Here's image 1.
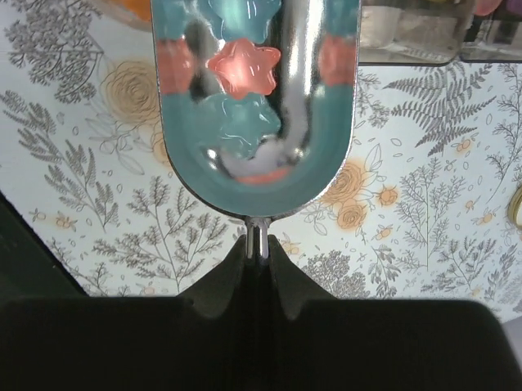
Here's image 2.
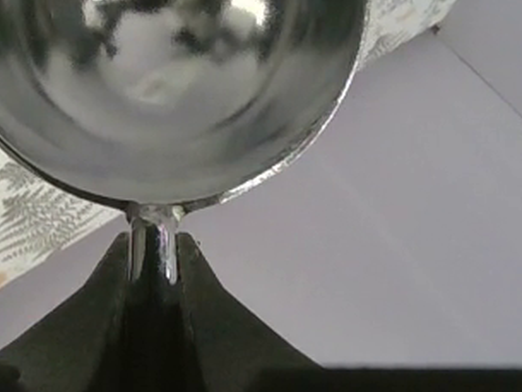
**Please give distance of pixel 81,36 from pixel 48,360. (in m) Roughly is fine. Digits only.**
0.06

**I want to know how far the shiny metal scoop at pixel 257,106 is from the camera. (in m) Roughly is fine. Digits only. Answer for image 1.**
0.11

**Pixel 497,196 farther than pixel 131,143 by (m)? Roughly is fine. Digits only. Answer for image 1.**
0.12

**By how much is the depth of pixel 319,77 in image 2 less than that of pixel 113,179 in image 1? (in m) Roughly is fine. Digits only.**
0.10

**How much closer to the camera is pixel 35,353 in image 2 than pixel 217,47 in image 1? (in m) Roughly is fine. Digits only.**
0.03

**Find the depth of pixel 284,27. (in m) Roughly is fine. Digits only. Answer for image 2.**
0.12

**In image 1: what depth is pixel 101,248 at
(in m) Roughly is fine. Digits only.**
0.25

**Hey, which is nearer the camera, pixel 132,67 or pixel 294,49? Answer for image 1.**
pixel 294,49

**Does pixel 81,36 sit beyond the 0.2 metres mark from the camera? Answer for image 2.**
No.

